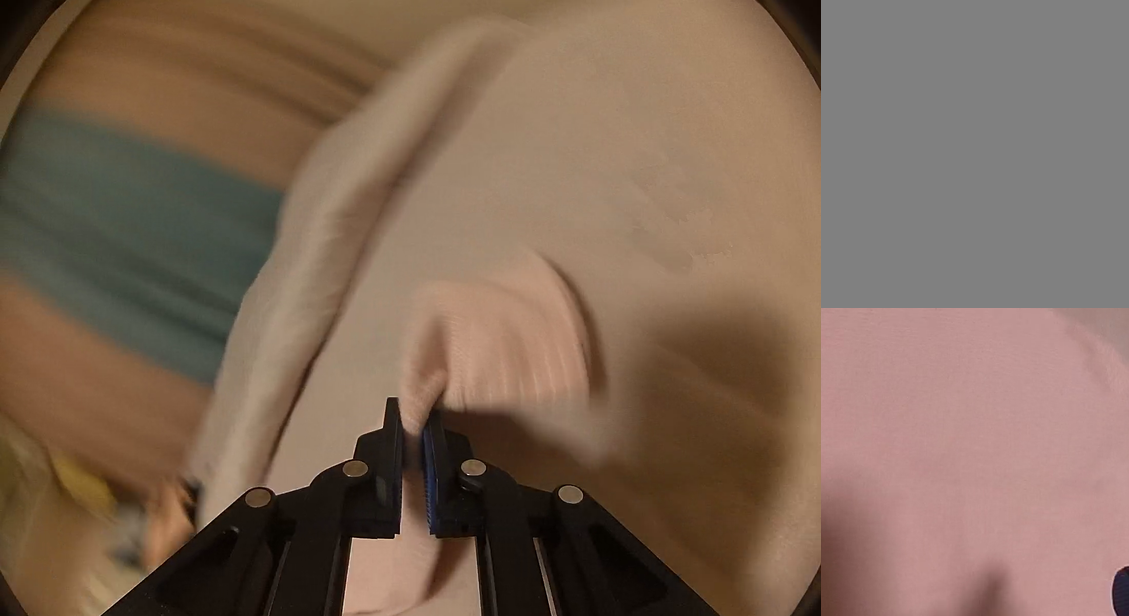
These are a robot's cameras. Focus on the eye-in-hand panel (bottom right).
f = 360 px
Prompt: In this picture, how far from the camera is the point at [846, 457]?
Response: about 15.6 centimetres

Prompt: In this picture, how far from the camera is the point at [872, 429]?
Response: about 16.7 centimetres

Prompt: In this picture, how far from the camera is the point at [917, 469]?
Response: about 16.9 centimetres

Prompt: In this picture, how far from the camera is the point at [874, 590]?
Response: about 13.9 centimetres

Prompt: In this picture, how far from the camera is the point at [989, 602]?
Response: about 15.8 centimetres

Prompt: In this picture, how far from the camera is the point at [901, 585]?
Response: about 14.4 centimetres

